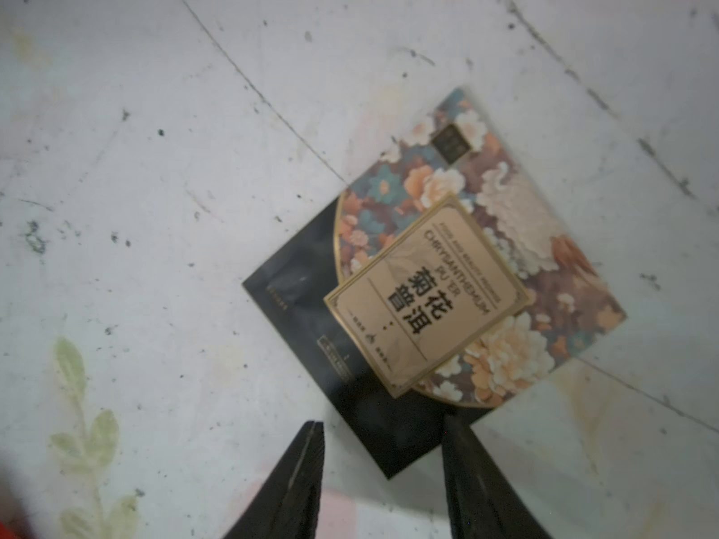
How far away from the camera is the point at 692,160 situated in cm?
7.6

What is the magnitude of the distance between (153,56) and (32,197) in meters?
0.075

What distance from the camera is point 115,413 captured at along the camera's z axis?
0.128 metres

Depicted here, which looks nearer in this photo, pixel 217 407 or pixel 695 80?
pixel 695 80

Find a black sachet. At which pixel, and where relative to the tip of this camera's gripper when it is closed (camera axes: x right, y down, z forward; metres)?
(434, 288), offset (0.017, -0.043, -0.001)

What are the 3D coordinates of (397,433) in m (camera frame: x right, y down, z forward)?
(0.013, 0.051, 0.101)

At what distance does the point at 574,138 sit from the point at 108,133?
0.531 ft

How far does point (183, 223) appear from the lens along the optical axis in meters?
0.115

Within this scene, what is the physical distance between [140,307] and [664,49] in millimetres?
187

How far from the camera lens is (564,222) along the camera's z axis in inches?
3.33

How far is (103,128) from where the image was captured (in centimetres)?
12.0

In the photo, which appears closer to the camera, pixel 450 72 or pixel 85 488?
pixel 450 72

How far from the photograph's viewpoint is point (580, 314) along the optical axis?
0.085 meters

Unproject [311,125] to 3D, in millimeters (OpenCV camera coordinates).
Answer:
(-16, -45, 101)

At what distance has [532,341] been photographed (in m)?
0.089

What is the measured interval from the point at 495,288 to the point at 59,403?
0.581 ft

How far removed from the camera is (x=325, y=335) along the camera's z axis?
4.11 inches
